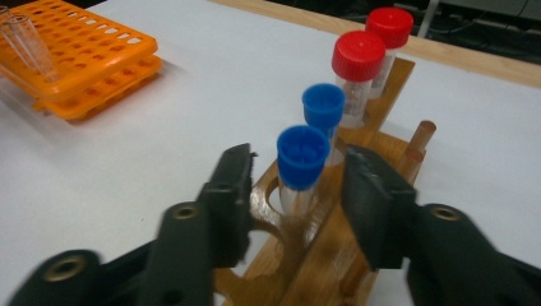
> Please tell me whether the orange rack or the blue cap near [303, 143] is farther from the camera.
the orange rack
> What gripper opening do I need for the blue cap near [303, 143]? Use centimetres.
1.2cm
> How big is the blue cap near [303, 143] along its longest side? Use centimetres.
1.8cm
